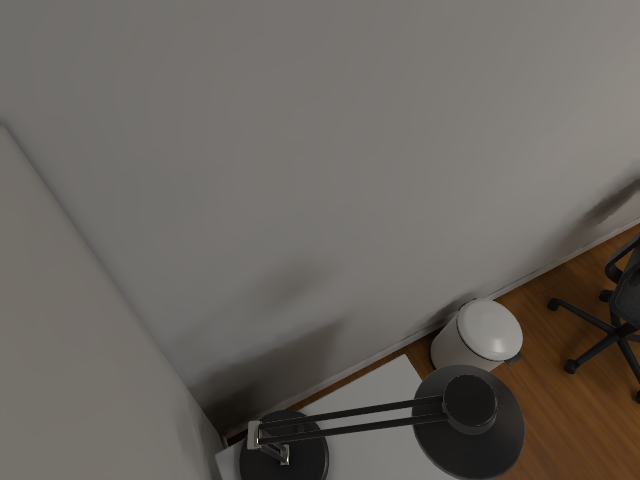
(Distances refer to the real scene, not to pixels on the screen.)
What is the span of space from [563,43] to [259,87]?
477 millimetres

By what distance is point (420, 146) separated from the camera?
59.2cm

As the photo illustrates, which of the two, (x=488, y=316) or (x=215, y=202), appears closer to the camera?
(x=215, y=202)

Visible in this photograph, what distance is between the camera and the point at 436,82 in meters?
0.50

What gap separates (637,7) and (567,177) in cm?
54.3

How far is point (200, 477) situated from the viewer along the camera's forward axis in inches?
24.09

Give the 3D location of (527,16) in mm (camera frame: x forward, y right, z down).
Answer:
(482, 261, -281)

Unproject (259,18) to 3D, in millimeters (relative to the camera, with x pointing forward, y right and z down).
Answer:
(325, -51, -188)

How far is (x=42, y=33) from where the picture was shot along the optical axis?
0.26m

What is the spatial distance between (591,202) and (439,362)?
0.86m

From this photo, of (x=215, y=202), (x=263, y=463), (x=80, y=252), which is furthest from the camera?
(x=263, y=463)

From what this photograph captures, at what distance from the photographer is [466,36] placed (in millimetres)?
458

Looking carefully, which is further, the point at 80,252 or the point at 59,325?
the point at 80,252

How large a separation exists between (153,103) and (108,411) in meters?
0.26

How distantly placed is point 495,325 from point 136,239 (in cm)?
136.4

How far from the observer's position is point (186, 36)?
12.15 inches

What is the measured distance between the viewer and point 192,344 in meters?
0.74

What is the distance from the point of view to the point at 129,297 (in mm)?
534

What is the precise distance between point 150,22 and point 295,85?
0.15 m

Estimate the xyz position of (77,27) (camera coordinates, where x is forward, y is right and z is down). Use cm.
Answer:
(27.0, -17.1, -14.9)

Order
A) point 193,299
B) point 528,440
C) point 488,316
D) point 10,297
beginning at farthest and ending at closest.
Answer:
1. point 528,440
2. point 488,316
3. point 193,299
4. point 10,297

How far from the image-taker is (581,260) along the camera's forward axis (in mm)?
2171
